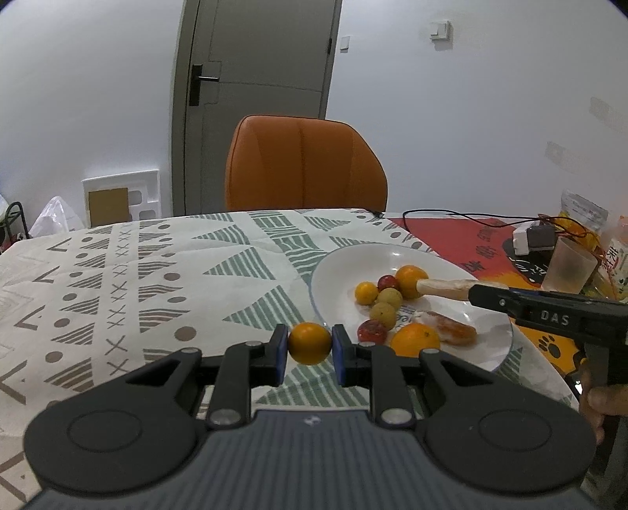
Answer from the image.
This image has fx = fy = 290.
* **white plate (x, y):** (338, 275)
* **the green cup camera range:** no green cup in view
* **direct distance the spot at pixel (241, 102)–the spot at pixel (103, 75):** 798 millimetres
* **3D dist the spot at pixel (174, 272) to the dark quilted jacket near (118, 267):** not visible
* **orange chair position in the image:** (306, 165)
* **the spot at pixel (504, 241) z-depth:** 564 millimetres
